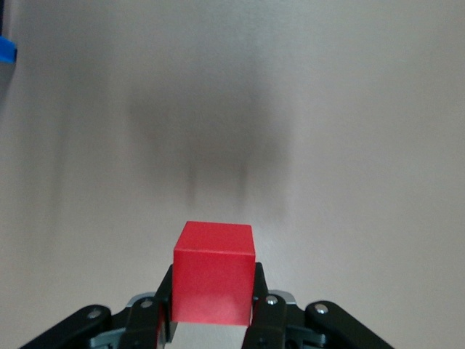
How much jaw opening does the red cube at <213, 265> require in metres? 0.034 m
Report the depth value at the red cube at <213, 265>. (Unit: metres) 0.117 m
